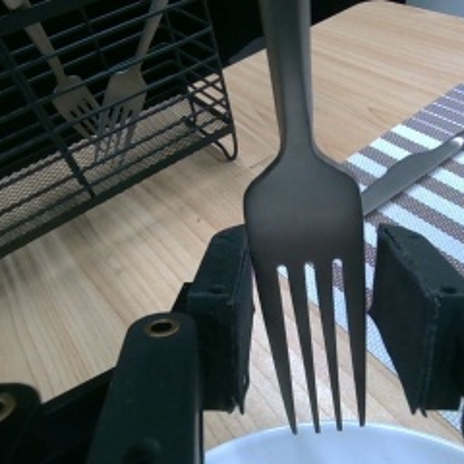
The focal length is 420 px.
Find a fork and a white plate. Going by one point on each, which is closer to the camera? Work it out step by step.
Fork: pixel (302, 198), depth ≈ 8.0 cm
White plate: pixel (372, 443), depth ≈ 14.4 cm
Compare the depths: 8.0 < 14.4
Closer: fork
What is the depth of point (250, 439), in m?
0.15
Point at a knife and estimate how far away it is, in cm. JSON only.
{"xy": [418, 163], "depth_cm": 26.6}
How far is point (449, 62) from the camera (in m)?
0.36
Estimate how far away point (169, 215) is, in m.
0.27
